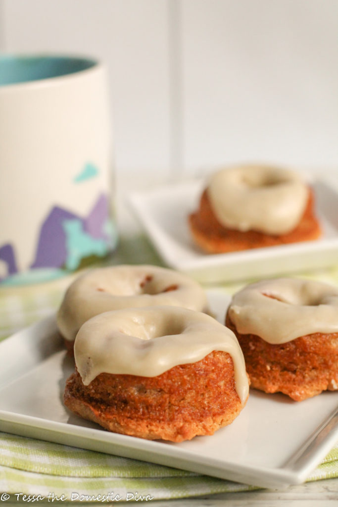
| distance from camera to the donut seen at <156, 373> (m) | 0.387 |
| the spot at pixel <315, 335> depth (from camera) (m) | 0.424 |
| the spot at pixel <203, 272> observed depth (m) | 0.568 |
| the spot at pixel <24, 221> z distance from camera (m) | 0.553 |
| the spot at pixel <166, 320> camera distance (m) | 0.421 |
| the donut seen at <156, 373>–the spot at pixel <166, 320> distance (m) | 0.039 |
